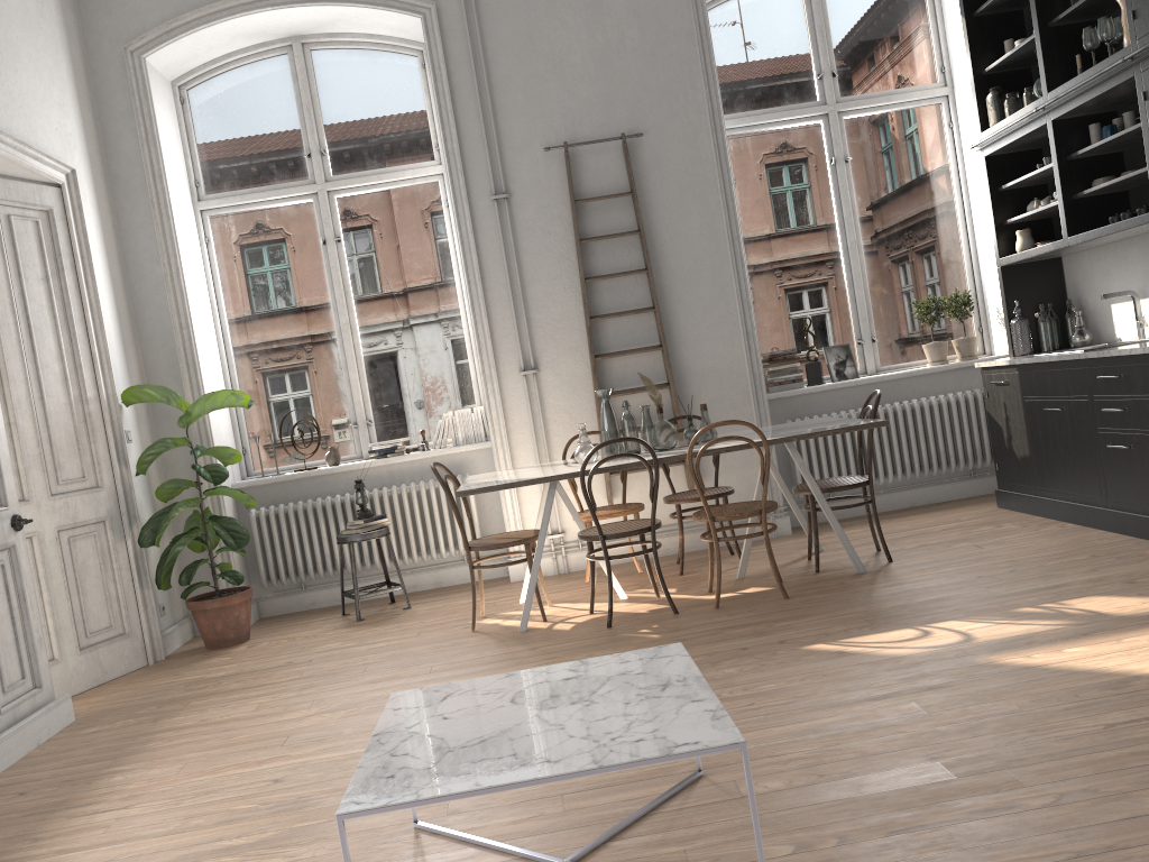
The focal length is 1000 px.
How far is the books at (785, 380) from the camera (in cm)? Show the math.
Endpoints: (765, 380), (803, 379)
Physical size ≈ 26.5 cm
Apparent size = √((803 − 765)² + (380 − 379)²) = 38 px
Distance = focal length × physical size / apparent size = 1000 × 26.5 / 38 = 697.4 cm
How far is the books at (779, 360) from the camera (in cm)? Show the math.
Endpoints: (762, 361), (800, 358)
Physical size ≈ 27.1 cm
Apparent size = √((800 − 762)² + (361 − 358)²) = 38 px
Distance = focal length × physical size / apparent size = 1000 × 27.1 / 38 = 713.2 cm
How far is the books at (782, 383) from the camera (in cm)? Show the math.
Endpoints: (765, 384), (803, 379)
Physical size ≈ 26.8 cm
Apparent size = √((803 − 765)² + (384 − 379)²) = 38 px
Distance = focal length × physical size / apparent size = 1000 × 26.8 / 38 = 705.3 cm
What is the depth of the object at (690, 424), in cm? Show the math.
Endpoints: (692, 396), (691, 440)
Physical size ≈ 24.7 cm
Apparent size = √((692 − 691)² + (440 − 396)²) = 44 px
Distance = focal length × physical size / apparent size = 1000 × 24.7 / 44 = 561.4 cm
